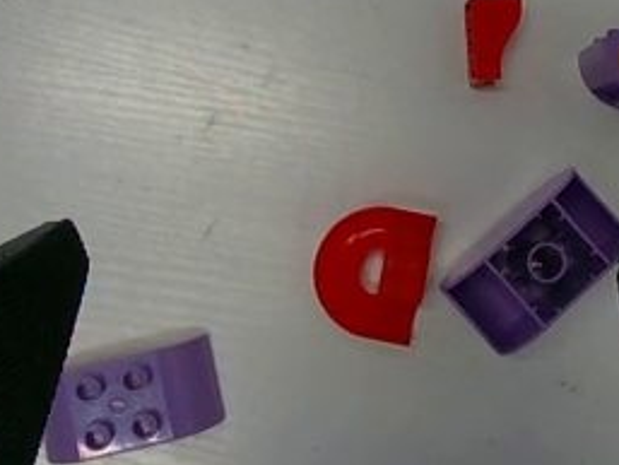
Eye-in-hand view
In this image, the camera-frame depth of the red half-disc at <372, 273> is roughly 34.0 centimeters.
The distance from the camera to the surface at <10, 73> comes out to 34.9 centimeters.
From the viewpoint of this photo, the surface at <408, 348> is 34.7 centimeters away.
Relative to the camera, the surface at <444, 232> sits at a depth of 34.7 centimeters.
